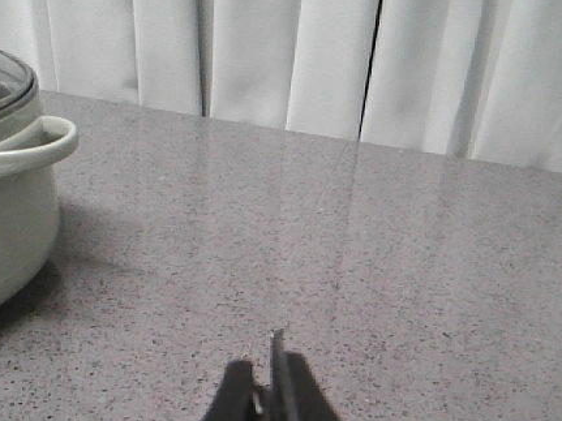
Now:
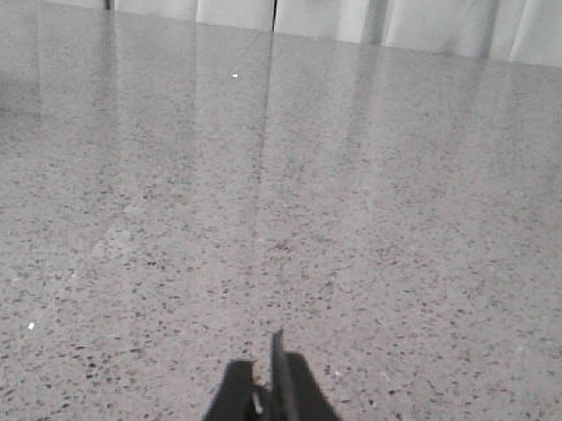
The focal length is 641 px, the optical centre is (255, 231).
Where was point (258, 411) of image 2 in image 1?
on the gripper
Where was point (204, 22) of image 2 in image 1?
[293, 131]
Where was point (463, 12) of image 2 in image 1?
[553, 130]
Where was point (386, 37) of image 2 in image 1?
[472, 150]
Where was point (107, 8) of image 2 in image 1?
[203, 115]
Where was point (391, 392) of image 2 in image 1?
out of view
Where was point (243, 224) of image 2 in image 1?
hidden
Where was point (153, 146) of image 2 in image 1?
[244, 314]
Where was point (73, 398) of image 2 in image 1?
out of view
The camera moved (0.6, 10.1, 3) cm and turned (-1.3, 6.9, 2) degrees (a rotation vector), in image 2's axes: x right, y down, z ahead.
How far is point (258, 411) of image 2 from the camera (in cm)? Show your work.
Match in image 1: it moves with the camera, so can't triangulate
Depth by eye ≈ 9.5 cm
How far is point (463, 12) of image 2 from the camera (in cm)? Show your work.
Match in image 1: (553, 130)
Lens distortion: small
Corrected for the turn = (553, 130) rotated by (1.3, -6.9, -2) degrees = (461, 111)
Disparity in y = 111 − 12 = 99 px
Pixels from centre = 111 − 231 = -120 px
Depth = (focal length × move down − pixels from centre × move ahead) ÷ disparity = (641 × 10.1 − (-120) × 3) ÷ 99 = (6474.1 − (-360)) ÷ 99 = 6834.1 ÷ 99 = 69.0 cm
